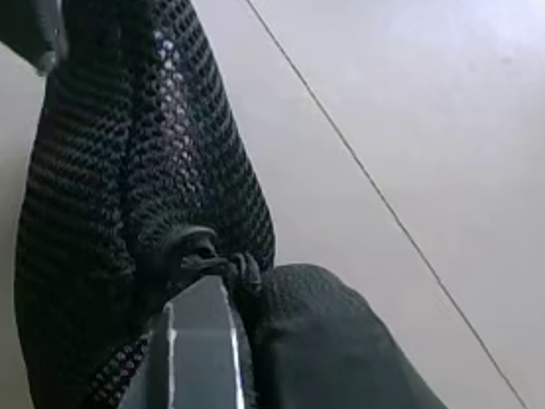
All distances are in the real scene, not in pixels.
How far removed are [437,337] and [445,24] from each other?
166mm

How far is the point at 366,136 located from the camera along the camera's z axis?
0.323 metres

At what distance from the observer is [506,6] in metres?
0.416

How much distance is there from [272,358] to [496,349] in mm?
248

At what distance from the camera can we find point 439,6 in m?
0.389

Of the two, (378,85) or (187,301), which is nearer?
(187,301)

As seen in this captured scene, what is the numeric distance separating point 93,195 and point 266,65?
0.634 feet

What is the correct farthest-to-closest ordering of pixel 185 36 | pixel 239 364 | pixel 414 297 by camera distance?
1. pixel 414 297
2. pixel 185 36
3. pixel 239 364

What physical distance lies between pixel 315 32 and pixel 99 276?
0.776 ft

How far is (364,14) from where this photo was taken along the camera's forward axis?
36.2 centimetres

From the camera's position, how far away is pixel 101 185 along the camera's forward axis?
135mm

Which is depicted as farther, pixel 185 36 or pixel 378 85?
pixel 378 85

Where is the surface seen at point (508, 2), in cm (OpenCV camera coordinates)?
(11.9, -10.3, 41.8)

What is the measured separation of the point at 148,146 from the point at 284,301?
0.241 feet

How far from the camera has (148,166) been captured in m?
0.141

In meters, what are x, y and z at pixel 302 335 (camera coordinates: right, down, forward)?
(0.003, 0.012, 0.072)

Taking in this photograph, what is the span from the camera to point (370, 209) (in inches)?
12.03

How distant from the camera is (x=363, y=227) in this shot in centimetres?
30.0

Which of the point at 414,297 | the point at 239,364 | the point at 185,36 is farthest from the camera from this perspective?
the point at 414,297

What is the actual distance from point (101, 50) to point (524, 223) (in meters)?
0.238

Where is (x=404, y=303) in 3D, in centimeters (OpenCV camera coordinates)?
(4.8, 3.7, 29.1)

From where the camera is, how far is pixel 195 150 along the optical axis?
0.152 m
